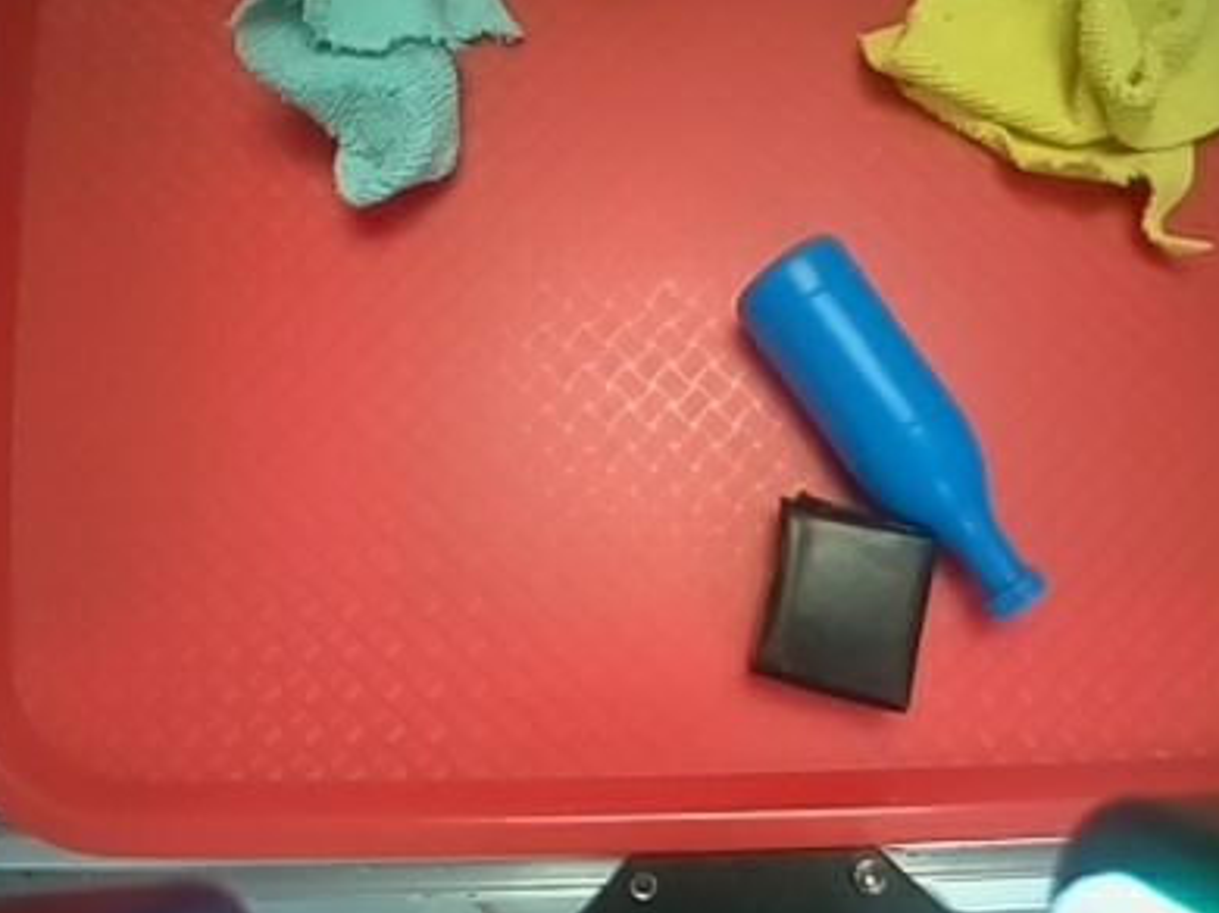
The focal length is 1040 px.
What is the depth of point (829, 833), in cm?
27.2
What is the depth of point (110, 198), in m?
0.29
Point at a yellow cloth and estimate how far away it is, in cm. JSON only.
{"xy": [1101, 32], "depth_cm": 27.2}
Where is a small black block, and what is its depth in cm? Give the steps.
Position in the image: (845, 605)
Opposite edges: (828, 691), (863, 513)
Size in pixels = sqrt((863 - 828)^2 + (691 - 513)^2) = 181 px
Actual size: about 4.7 cm
Depth = focal length * actual size / size in pixels = 1040 * 4.7 / 181 = 27.0 cm
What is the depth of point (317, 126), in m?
0.29
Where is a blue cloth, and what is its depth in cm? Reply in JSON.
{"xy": [373, 51], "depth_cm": 26.4}
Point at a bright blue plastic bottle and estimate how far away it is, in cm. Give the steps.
Position in the image: (889, 414)
Opposite edges: (776, 264), (1026, 608)
Size in pixels = sqrt((1026 - 776)^2 + (608 - 264)^2) = 425 px
Actual size: about 11.1 cm
Depth = focal length * actual size / size in pixels = 1040 * 11.1 / 425 = 27.2 cm
